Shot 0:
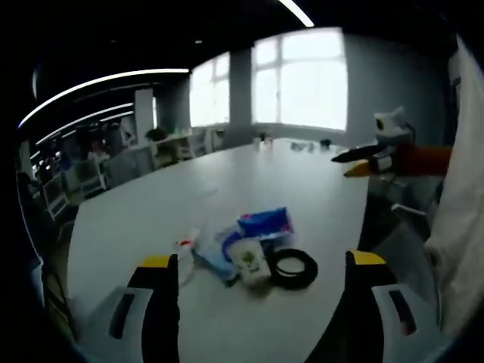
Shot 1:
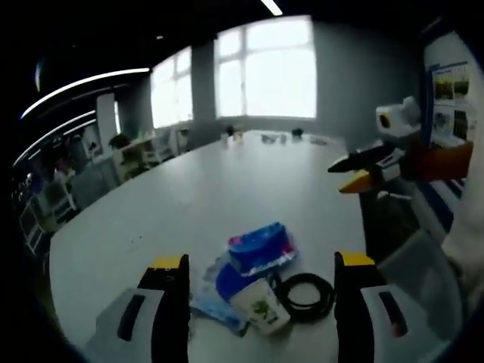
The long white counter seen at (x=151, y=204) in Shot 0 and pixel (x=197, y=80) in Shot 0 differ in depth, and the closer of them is the long white counter seen at (x=151, y=204) in Shot 0.
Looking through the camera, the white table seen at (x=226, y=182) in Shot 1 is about 0.7 m away.
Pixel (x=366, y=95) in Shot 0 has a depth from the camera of 1.5 m.
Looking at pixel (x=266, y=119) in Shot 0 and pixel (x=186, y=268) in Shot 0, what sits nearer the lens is pixel (x=186, y=268) in Shot 0.
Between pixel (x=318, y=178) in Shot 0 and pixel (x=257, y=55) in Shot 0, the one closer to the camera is pixel (x=318, y=178) in Shot 0.
